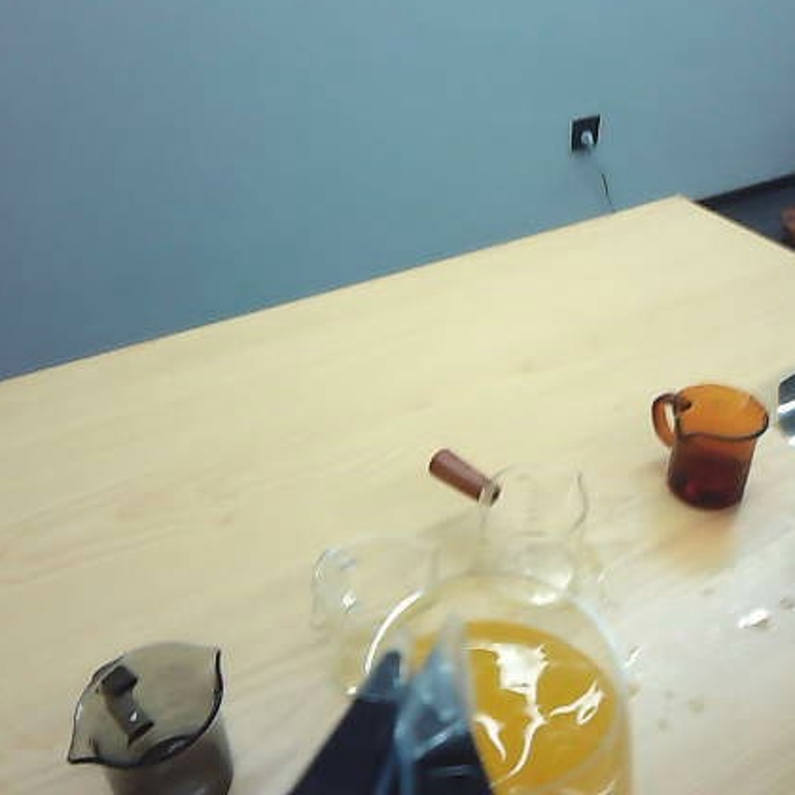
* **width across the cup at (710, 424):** 2.2 inches
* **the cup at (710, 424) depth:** 20.8 inches
